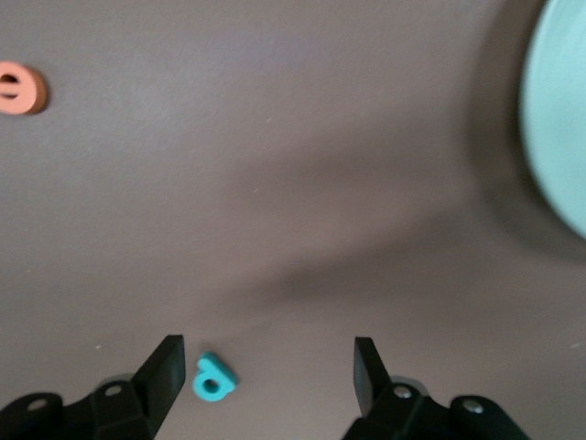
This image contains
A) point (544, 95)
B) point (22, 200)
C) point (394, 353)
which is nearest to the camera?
point (544, 95)

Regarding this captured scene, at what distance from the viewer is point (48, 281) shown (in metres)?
0.222

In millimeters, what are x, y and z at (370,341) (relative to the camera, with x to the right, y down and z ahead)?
(31, 49, 144)

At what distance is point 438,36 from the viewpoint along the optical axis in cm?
19.1

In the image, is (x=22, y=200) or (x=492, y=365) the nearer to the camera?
(x=22, y=200)

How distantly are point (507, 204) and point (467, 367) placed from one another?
0.116m

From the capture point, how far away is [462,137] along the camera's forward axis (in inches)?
8.04

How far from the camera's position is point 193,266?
0.221 m

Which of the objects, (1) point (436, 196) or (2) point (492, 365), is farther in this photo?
(2) point (492, 365)

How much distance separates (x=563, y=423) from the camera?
0.848 feet

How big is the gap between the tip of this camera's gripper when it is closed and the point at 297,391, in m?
0.103

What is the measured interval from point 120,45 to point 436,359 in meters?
0.275

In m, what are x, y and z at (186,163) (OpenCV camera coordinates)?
(-0.063, -0.034, 0.206)

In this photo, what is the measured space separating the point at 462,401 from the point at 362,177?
0.436 ft

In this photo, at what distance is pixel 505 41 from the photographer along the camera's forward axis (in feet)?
0.628

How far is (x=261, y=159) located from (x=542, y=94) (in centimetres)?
15.4

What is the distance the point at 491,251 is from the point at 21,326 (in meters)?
0.307

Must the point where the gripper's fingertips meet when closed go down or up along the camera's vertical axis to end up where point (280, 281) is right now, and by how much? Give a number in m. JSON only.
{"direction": "up", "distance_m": 0.021}

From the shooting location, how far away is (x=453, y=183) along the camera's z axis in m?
0.211

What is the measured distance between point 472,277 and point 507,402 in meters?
0.106

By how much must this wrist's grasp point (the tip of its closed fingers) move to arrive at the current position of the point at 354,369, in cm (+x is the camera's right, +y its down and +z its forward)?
(3.6, 0.2, -1.6)

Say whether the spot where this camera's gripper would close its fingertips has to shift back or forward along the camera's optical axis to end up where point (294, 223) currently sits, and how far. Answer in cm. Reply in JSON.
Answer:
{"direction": "forward", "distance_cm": 5.2}

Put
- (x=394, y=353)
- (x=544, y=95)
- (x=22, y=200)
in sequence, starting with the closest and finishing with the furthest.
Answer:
(x=544, y=95)
(x=22, y=200)
(x=394, y=353)

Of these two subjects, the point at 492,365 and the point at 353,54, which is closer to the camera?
the point at 353,54

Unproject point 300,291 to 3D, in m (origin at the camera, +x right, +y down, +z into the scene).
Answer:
(0.004, 0.044, 0.227)

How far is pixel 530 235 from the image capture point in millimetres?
220

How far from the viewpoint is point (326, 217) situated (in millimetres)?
215
